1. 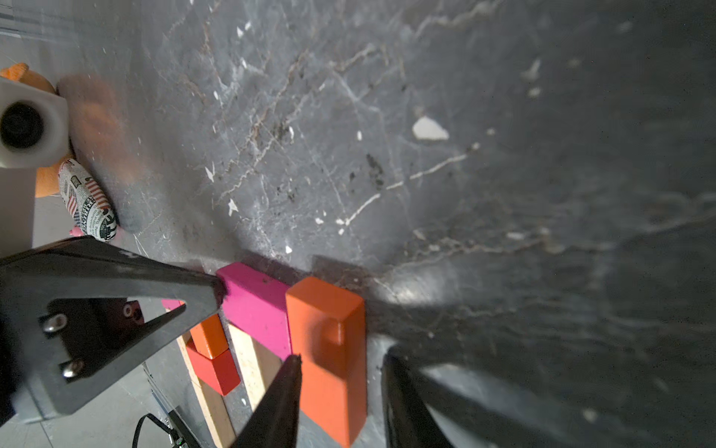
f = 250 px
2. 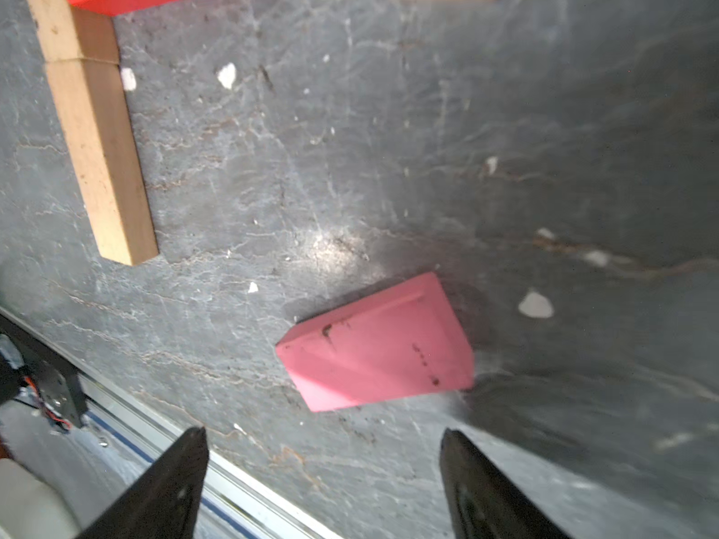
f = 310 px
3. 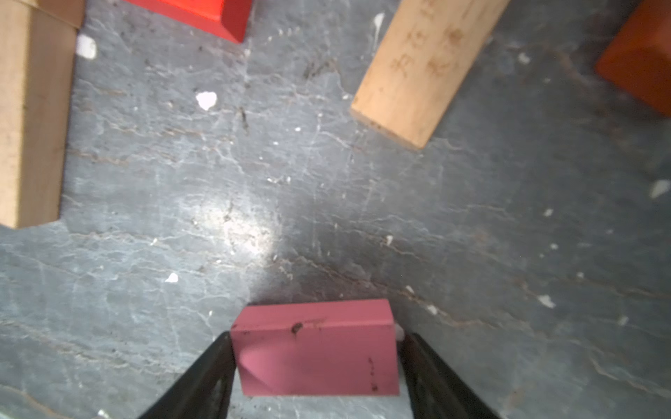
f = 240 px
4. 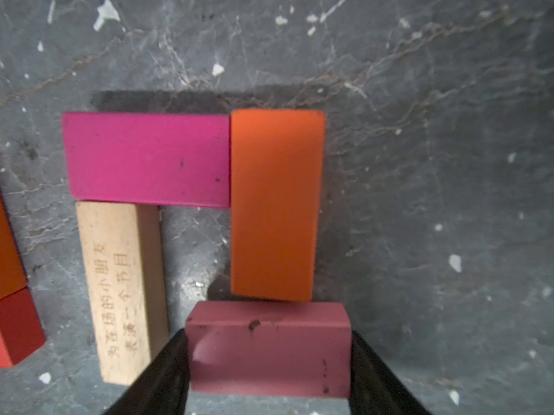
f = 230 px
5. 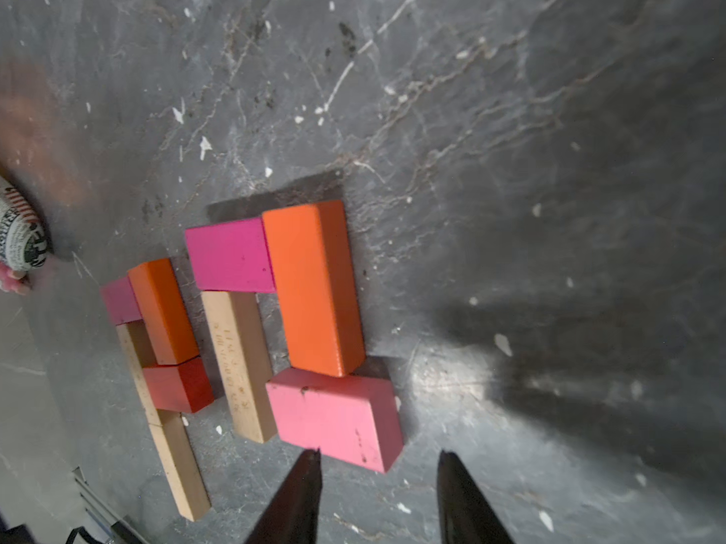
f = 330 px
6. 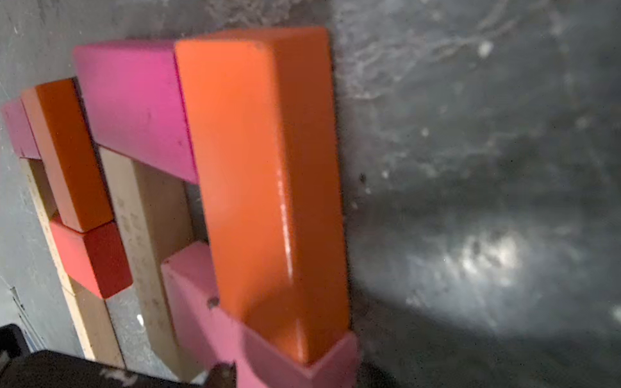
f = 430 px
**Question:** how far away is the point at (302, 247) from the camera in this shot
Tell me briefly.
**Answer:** Approximately 8.2 centimetres.

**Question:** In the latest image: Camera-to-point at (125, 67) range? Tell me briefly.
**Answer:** The camera is 10.2 centimetres from the point at (125, 67).

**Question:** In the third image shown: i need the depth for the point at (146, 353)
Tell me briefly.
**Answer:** Depth: 11.4 centimetres.

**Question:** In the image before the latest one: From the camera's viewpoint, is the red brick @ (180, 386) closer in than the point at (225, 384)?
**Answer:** No

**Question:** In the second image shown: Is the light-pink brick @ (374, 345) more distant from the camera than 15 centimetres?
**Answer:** No

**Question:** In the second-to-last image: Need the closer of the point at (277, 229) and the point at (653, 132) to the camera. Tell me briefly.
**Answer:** The point at (653, 132) is nearer the lens.

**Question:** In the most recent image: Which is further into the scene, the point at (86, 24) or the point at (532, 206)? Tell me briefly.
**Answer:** The point at (86, 24) sits farther back.

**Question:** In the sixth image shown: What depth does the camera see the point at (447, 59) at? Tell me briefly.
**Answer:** The camera is 6.4 centimetres from the point at (447, 59).

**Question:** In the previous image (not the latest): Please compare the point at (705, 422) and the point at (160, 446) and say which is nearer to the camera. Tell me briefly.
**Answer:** The point at (705, 422) is closest.

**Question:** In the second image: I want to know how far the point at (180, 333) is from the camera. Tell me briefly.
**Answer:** Roughly 15.9 centimetres from the viewpoint.

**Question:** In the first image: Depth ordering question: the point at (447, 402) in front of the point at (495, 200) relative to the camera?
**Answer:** No

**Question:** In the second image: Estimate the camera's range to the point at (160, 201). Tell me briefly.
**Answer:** Estimated at 12.7 centimetres.

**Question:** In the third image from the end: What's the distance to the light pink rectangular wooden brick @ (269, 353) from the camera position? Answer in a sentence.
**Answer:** The light pink rectangular wooden brick @ (269, 353) sits about 8.3 centimetres away.

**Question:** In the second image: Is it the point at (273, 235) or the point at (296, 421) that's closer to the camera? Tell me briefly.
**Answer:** The point at (273, 235).

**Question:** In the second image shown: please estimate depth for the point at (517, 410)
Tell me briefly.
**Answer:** About 10.2 centimetres from the camera.

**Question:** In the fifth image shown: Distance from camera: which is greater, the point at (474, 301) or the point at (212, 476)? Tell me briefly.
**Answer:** That would be the point at (212, 476).

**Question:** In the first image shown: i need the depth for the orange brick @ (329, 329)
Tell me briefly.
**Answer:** The camera is 9.1 centimetres from the orange brick @ (329, 329).

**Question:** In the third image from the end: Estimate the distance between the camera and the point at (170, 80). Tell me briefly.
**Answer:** I'd say 8.8 centimetres.

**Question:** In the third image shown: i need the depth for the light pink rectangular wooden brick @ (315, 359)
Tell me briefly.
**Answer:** 8.3 centimetres or so.

